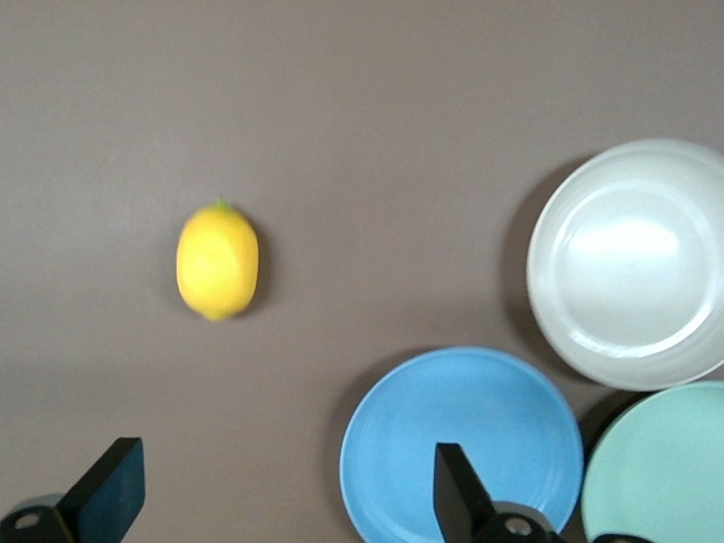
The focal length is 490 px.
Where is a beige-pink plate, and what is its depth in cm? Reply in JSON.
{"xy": [630, 265], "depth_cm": 41.1}
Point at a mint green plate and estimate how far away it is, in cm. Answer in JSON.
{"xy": [662, 478], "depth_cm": 41.8}
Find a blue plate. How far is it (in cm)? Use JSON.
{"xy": [459, 408], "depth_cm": 41.7}
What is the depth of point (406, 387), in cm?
41.4
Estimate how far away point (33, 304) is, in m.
0.419
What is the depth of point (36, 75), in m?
0.410
